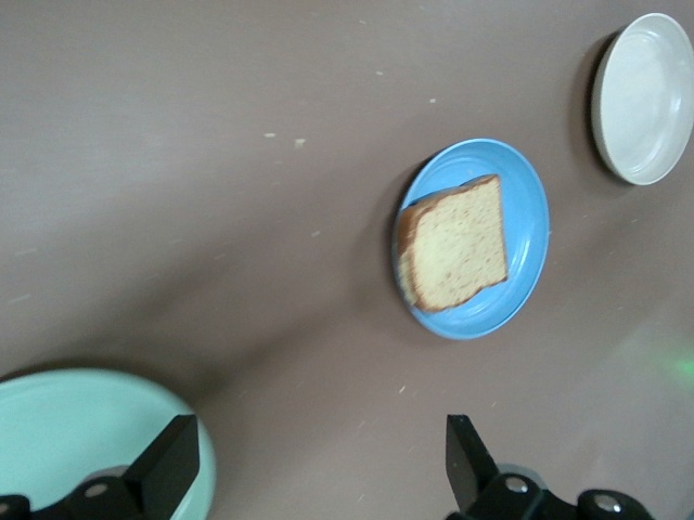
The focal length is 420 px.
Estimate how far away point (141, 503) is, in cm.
11.1
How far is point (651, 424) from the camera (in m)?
0.68
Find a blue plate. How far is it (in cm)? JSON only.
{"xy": [463, 161], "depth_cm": 41.4}
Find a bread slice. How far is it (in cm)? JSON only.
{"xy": [451, 249], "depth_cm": 39.2}
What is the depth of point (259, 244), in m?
0.34
